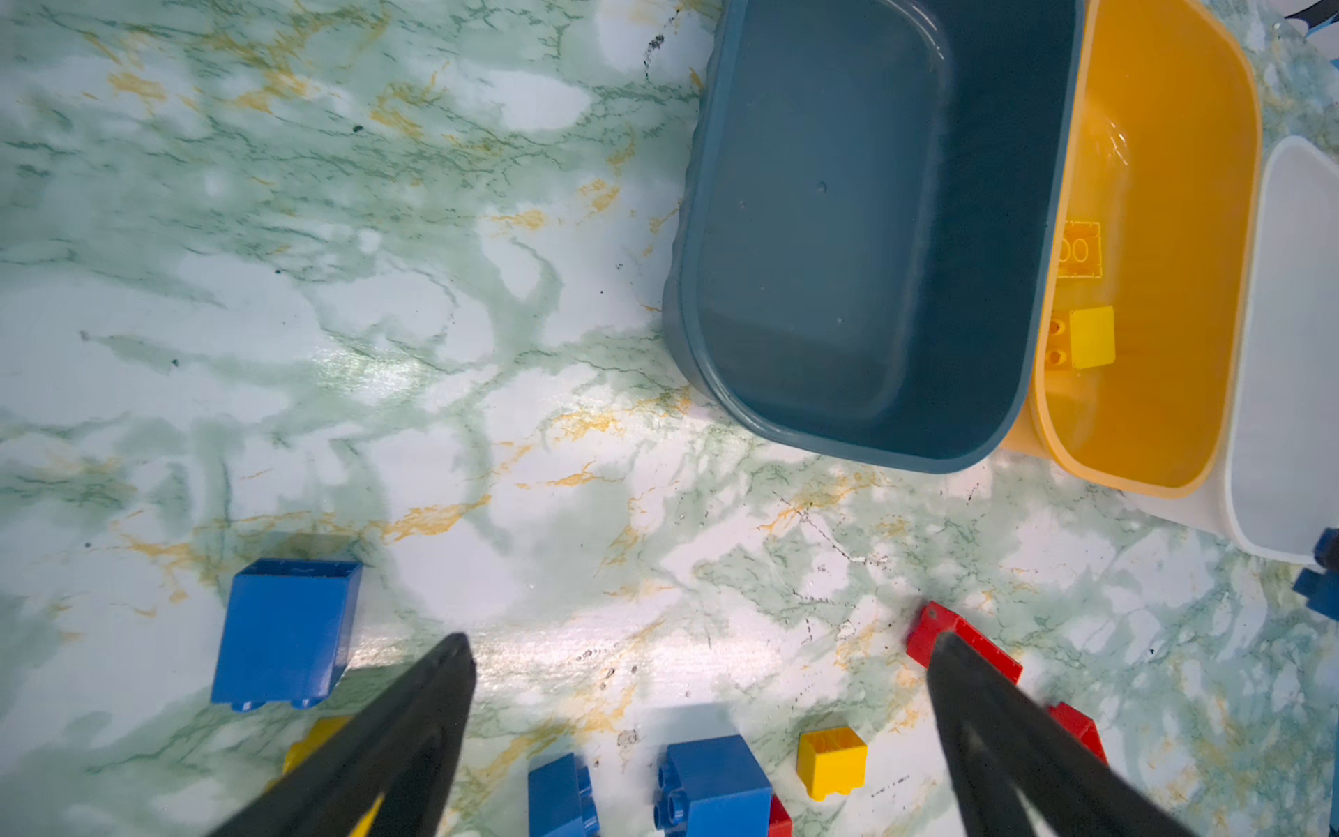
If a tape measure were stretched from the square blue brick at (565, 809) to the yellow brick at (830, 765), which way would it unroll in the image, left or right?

right

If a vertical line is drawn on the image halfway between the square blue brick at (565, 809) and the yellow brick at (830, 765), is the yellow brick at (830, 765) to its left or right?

right

